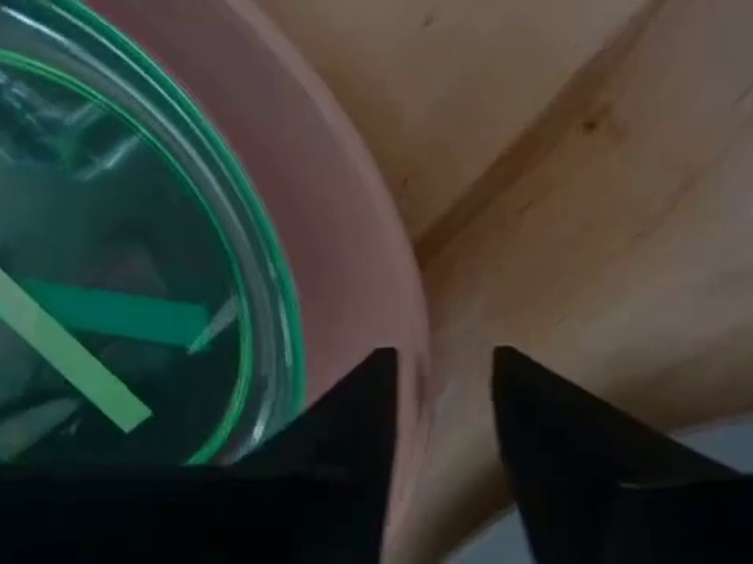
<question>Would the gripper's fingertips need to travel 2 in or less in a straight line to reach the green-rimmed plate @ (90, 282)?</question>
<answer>No</answer>
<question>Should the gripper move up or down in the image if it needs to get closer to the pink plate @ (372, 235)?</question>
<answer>Up</answer>
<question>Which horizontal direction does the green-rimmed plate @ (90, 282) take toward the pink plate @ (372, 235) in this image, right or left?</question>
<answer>Right</answer>
